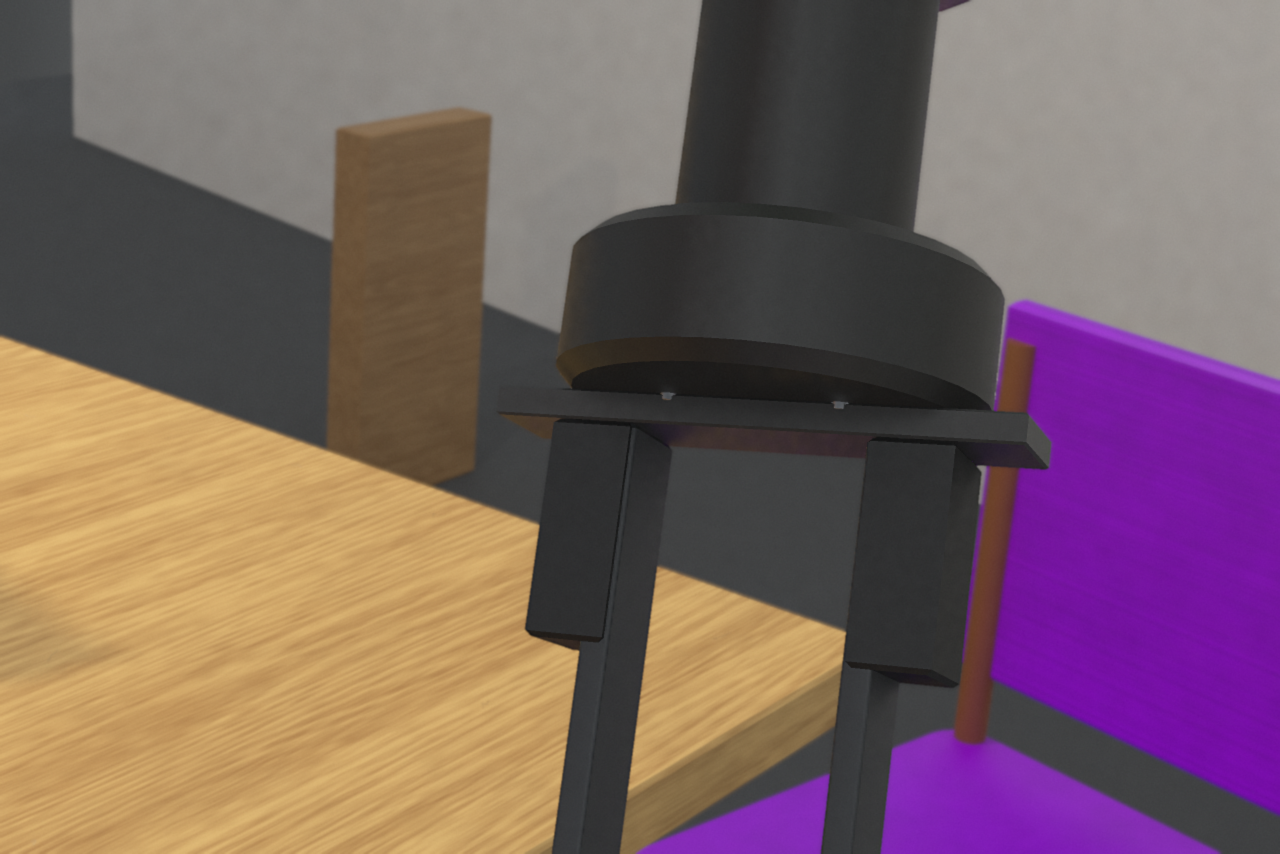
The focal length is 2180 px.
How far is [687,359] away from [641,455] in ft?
0.129

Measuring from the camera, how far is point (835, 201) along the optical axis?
15.93 inches

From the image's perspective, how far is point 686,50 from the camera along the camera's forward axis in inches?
162.00

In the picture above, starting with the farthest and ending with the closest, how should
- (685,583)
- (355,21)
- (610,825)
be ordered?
(355,21) > (685,583) > (610,825)

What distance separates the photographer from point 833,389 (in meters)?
0.394

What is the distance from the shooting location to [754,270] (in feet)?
1.255

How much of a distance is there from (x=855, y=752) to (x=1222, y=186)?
3060 mm

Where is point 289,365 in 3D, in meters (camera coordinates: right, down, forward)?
(-0.675, -0.118, 4.204)

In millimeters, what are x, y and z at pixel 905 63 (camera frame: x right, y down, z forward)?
(51, -69, 416)

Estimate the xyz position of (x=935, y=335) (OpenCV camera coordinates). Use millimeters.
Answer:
(53, -16, 389)

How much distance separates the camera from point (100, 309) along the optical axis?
445.8cm

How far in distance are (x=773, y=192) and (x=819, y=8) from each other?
0.037 metres

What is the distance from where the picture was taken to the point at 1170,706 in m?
1.732

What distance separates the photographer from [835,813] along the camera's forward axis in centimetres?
38.8

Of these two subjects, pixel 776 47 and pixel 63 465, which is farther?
pixel 63 465

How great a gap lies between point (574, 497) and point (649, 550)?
2.0cm

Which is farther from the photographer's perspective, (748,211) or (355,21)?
(355,21)

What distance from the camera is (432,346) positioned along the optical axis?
3.554m

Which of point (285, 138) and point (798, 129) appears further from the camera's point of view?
point (285, 138)

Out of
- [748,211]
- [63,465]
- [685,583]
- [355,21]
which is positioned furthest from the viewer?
[355,21]

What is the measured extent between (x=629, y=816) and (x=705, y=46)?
444 millimetres

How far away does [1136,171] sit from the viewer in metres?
3.411

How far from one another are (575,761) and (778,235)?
105 mm
